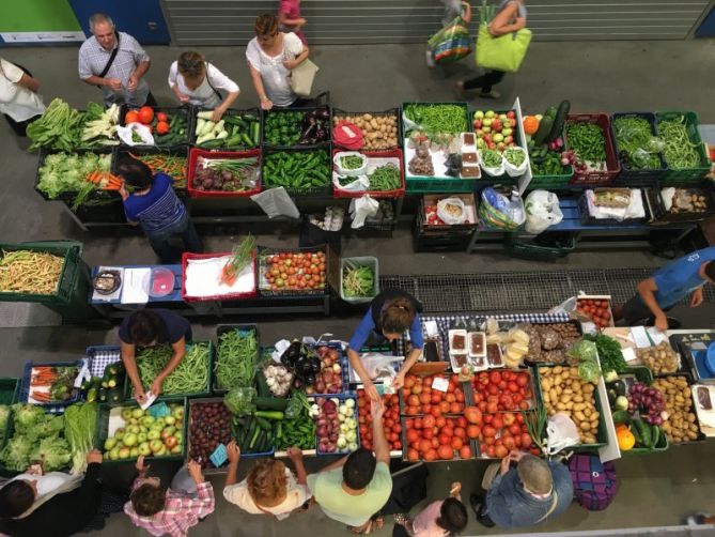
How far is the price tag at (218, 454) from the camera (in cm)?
475.4
